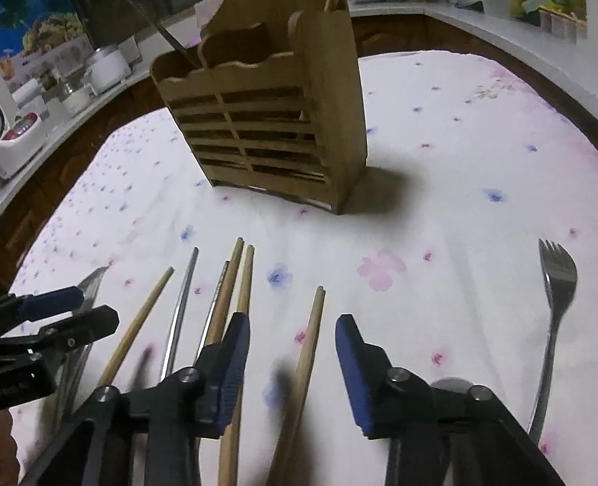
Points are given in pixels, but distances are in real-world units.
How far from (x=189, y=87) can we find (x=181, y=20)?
1.811m

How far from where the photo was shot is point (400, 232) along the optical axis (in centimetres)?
18.0

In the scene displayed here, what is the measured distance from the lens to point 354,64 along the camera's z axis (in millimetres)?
164

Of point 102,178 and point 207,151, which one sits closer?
point 207,151

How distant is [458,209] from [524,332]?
0.097 meters

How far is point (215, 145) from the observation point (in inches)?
8.71

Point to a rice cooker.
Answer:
(0, 137)

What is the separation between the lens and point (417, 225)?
180 millimetres

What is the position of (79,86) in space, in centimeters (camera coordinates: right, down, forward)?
(-114.8, -83.6, 100.8)

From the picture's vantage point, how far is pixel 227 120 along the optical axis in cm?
18.8

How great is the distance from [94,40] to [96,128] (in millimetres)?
1308

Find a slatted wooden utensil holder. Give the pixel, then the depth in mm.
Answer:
(280, 113), 164 mm

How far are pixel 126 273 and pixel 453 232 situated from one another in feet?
0.848

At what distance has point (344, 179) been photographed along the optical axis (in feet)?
0.652

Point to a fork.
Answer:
(555, 295)

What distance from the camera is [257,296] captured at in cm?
17.5

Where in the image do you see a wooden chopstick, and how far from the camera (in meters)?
(308, 347), 0.146 meters

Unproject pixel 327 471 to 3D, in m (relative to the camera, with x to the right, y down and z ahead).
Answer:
(0.014, 0.105, 0.101)

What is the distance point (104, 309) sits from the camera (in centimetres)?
13.8

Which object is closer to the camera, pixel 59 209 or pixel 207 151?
pixel 207 151

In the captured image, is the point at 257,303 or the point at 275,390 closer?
the point at 275,390
